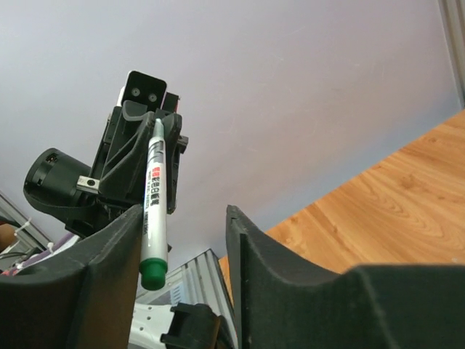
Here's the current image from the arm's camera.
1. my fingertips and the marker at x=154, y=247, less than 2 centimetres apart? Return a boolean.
false
